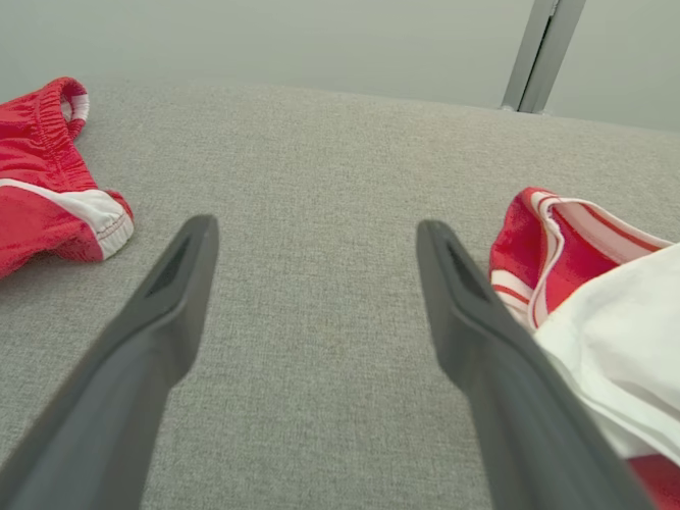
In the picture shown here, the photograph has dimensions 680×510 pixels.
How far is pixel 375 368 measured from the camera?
22.9 centimetres

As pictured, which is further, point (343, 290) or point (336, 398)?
point (343, 290)

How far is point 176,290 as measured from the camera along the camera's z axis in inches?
3.11

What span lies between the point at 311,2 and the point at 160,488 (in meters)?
0.731

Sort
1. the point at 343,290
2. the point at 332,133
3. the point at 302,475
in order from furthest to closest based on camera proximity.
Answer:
the point at 332,133 → the point at 343,290 → the point at 302,475

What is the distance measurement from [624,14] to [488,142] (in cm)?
55.0

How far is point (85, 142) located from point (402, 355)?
0.271 meters

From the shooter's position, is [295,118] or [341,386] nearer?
[341,386]

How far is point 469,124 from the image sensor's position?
0.444 metres

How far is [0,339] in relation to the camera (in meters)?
0.212

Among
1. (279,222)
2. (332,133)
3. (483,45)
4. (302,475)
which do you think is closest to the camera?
(302,475)

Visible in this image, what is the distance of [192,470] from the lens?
0.190 meters

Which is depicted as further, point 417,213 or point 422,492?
point 417,213

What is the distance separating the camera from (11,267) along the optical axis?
0.214m

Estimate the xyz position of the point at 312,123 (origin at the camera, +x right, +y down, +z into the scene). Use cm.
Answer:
(-2.2, -10.8, 40.1)

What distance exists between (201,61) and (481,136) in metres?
0.558

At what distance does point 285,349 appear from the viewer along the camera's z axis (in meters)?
0.230

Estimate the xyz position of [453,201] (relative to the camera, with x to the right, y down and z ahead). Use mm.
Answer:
(73, -35, 330)

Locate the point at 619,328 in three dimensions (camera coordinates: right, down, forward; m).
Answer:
(0.107, 0.028, 0.202)

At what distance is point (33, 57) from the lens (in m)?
0.777

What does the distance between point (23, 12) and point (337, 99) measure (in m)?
0.627

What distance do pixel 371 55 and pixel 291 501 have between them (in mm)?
739

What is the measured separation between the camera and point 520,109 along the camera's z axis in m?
0.863
